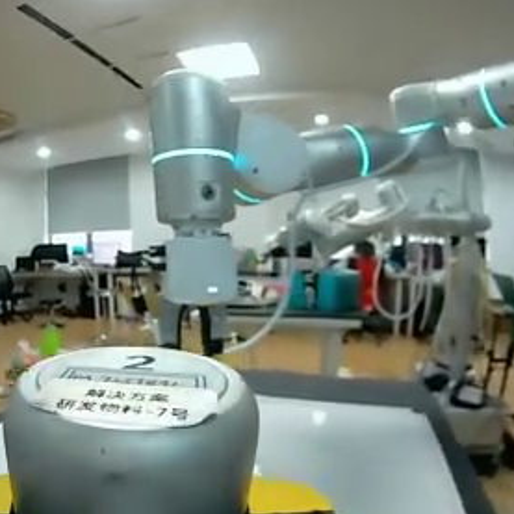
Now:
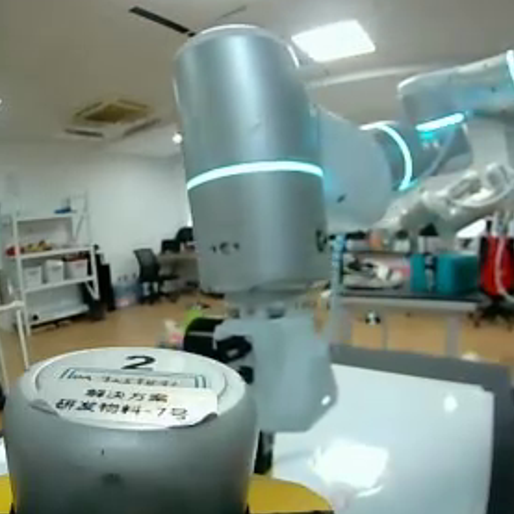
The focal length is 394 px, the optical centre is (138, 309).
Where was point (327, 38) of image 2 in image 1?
[214, 57]
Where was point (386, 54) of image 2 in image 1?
[271, 79]
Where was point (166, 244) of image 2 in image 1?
[20, 261]
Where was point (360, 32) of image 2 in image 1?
[249, 55]
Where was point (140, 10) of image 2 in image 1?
[28, 8]
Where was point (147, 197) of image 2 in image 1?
[3, 212]
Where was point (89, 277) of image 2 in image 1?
out of view
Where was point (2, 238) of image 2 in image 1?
out of view
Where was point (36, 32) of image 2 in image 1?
out of view
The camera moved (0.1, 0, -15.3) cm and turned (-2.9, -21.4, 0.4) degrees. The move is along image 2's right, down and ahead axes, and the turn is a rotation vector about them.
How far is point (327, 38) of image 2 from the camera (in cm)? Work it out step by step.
Match in image 1: (214, 57)
Lens distortion: too large to triangulate
Depth by eye ~ 233.5 cm
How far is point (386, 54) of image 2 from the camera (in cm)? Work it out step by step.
Match in image 1: (271, 79)
Lens distortion: too large to triangulate
Depth by eye ~ 246.2 cm
